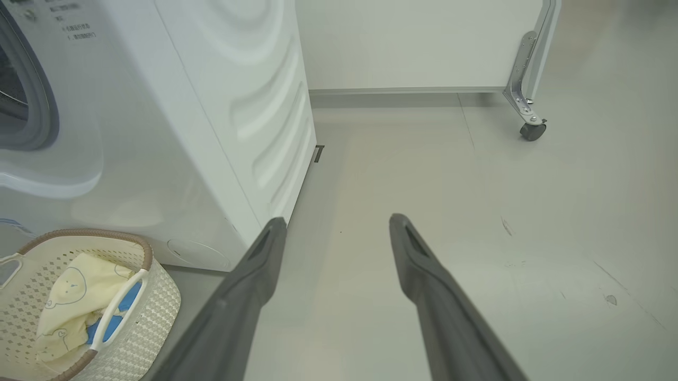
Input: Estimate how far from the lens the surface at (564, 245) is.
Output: I'd say 50.9cm.
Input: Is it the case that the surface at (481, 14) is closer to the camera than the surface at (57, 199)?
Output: No
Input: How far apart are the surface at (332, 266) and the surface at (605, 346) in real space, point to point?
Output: They're about 45.9cm apart.
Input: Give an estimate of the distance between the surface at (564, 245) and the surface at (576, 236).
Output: Roughly 4.1cm in a straight line.
